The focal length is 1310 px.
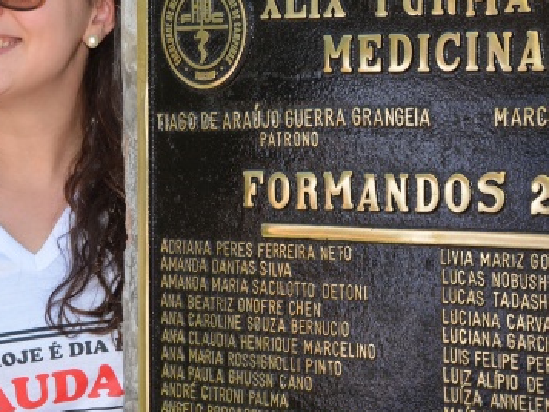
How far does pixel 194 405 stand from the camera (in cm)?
216

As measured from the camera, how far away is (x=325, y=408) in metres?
2.06

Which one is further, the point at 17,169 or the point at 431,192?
the point at 17,169

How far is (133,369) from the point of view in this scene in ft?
7.33

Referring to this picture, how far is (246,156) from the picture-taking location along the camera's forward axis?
2117mm

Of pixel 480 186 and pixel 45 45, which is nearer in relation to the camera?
pixel 480 186

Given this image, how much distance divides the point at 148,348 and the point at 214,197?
28 centimetres

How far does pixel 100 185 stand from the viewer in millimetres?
2460

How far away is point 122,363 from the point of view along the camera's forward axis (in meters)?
2.38

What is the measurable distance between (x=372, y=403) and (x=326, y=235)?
0.87 ft

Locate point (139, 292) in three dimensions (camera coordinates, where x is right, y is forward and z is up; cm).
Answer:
(-23, 221, -15)

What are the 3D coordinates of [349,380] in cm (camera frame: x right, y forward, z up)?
(12, 204, -27)

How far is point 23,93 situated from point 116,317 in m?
0.45

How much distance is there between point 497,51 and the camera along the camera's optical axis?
75.3 inches

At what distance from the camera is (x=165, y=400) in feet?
7.16

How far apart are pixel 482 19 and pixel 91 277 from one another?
2.88ft

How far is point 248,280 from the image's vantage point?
2.12 meters

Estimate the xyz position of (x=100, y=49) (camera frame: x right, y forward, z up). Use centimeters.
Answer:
(-35, 260, 31)

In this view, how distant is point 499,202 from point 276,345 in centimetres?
43

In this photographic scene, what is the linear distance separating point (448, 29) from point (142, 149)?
57 centimetres

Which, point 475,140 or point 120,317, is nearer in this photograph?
point 475,140
